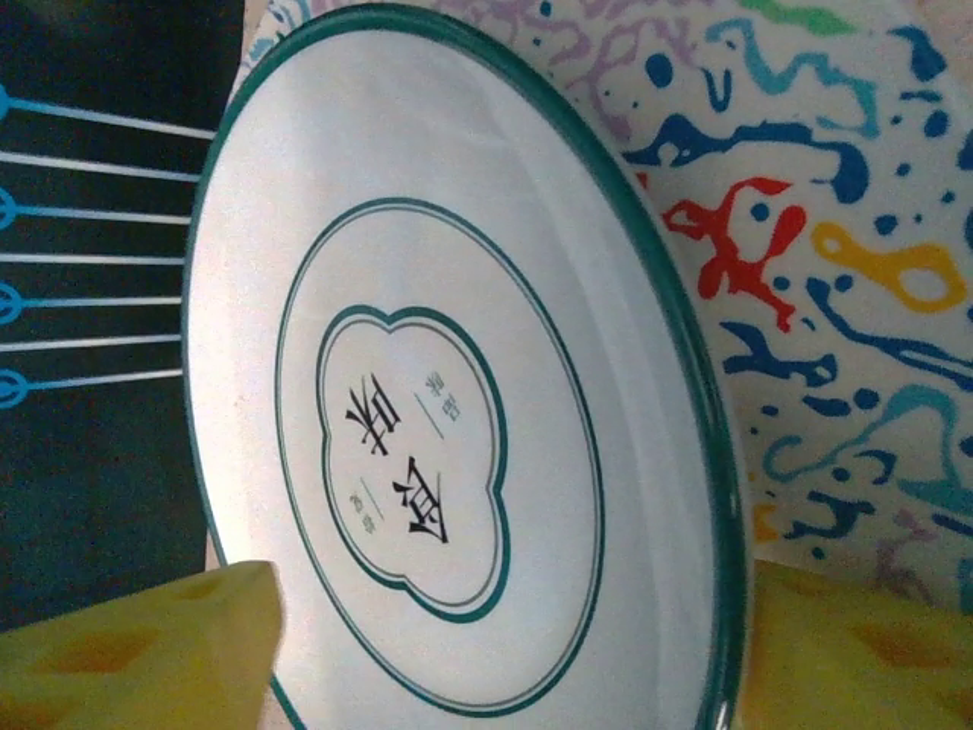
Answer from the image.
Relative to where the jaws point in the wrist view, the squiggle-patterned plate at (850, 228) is 5.3 centimetres up.
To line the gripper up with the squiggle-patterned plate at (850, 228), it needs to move 5.1 centimetres right.
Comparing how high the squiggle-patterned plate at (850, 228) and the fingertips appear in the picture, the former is higher.
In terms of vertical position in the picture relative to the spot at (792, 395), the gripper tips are further down.
